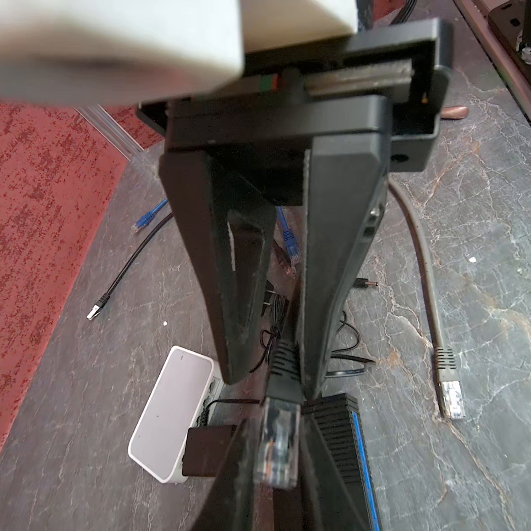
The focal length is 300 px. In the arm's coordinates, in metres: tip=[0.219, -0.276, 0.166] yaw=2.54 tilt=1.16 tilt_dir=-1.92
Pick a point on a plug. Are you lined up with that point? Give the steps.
Plug: pixel (276, 441)
Where the gripper would land, going straight down: (274, 436)
Error right in the picture ≈ 0.003 m
Error up in the picture ≈ -0.003 m
Picture right, in the arm's axes = (cos(yaw), sin(yaw)) = (cos(2.54), sin(2.54)) = (-0.824, 0.566)
Picture up, in the arm's axes = (-sin(yaw), cos(yaw)) = (-0.566, -0.824)
Move = error right × picture right + error up × picture up = 0.003 × (-0.824, 0.566) + (-0.003) × (-0.566, -0.824) = (-0.001, 0.004) m
New position = tip + move = (0.219, -0.276) + (-0.001, 0.004) = (0.218, -0.272) m
Length of the move = √((-0.001)² + 0.004²) = 0.004 m
Lined up (within 0.02 m)? 0.004 < 0.02, so yes
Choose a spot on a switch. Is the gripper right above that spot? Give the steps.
Switch: pixel (343, 441)
Where the gripper would land, going straight down: (274, 436)
Error right in the picture ≈ -0.021 m (measured parallel to the ground, though from here the point appears right of the landing spot)
Error up in the picture ≈ 0.012 m
Picture right, in the arm's axes = (cos(yaw), sin(yaw)) = (cos(2.54), sin(2.54)) = (-0.824, 0.566)
Picture up, in the arm's axes = (-sin(yaw), cos(yaw)) = (-0.566, -0.824)
Move = error right × picture right + error up × picture up = -0.021 × (-0.824, 0.566) + 0.012 × (-0.566, -0.824) = (0.011, -0.022) m
New position = tip + move = (0.219, -0.276) + (0.011, -0.022) = (0.230, -0.298) m
Length of the move = √(0.011² + (-0.022)²) = 0.025 m
Lined up (within 0.02 m)? 0.025 ≥ 0.02, so no
